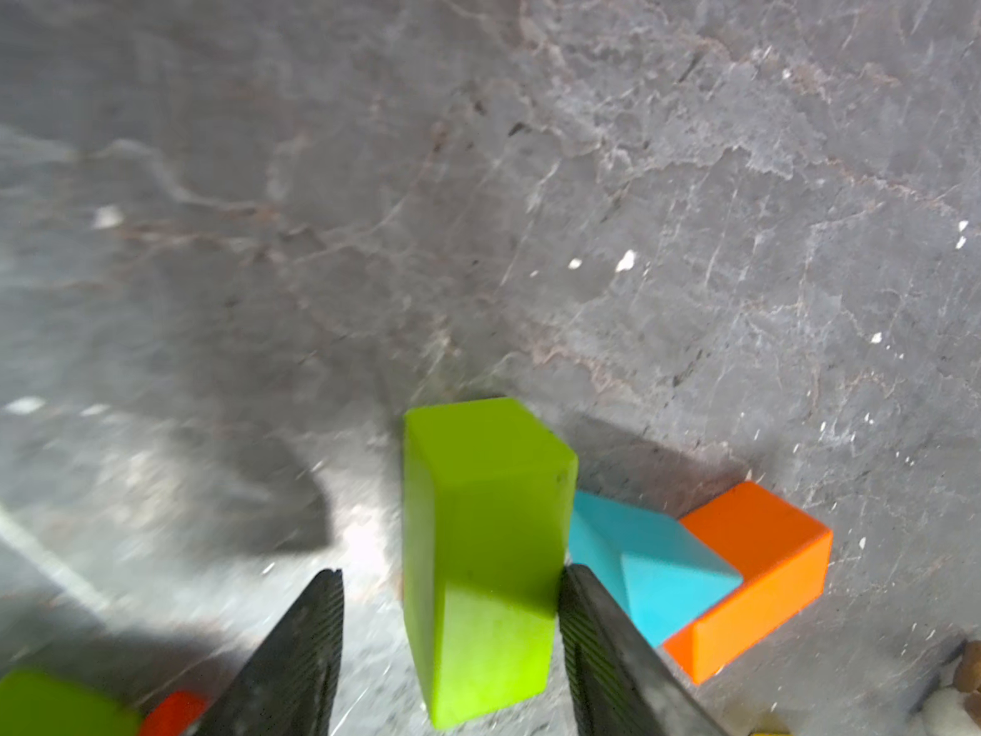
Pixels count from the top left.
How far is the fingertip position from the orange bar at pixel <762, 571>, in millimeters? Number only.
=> 100
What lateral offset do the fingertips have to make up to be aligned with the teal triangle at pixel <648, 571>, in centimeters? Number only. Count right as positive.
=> +4.8
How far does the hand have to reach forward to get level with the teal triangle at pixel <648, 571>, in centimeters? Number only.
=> 0.8
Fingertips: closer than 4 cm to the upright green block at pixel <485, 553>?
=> yes
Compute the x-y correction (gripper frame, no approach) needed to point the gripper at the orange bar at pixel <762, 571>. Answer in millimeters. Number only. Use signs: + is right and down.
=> +94, +22
